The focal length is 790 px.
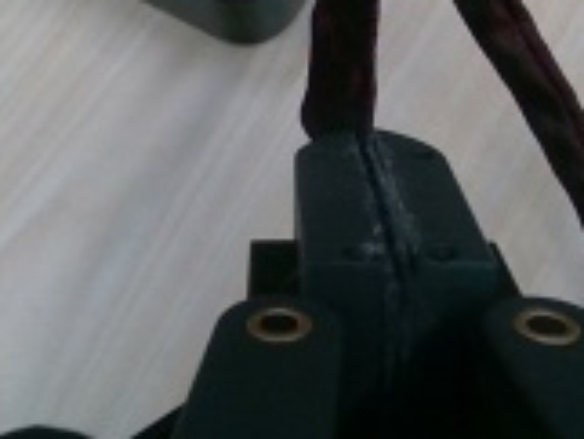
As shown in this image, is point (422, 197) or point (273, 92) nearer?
point (422, 197)

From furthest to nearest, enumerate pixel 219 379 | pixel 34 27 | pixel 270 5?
pixel 34 27 → pixel 270 5 → pixel 219 379

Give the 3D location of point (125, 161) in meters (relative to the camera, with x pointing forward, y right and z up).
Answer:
(0.241, -0.051, 0.018)

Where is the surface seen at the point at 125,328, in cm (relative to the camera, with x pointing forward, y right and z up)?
(23.0, -4.8, -3.1)

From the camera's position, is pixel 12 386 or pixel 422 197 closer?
pixel 422 197

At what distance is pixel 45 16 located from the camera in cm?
25.4

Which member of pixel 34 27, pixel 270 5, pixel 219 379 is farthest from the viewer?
pixel 34 27

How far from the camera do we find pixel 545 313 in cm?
7.7

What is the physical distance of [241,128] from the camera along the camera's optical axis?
0.242 meters

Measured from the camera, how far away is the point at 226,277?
232 mm

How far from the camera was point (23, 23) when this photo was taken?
25.4 cm

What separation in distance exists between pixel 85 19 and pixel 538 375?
22.0 centimetres

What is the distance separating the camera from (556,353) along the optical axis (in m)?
0.071

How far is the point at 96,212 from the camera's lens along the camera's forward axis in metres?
0.238

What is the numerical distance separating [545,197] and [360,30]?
0.122m

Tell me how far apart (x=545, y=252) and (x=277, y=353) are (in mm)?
176

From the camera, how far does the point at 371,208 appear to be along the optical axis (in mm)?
93

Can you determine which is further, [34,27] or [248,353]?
[34,27]

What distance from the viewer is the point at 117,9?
0.832ft

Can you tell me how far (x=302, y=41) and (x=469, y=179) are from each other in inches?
2.68

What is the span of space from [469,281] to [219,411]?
1.25 inches

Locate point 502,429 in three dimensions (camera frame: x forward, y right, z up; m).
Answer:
(0.072, 0.019, -0.019)
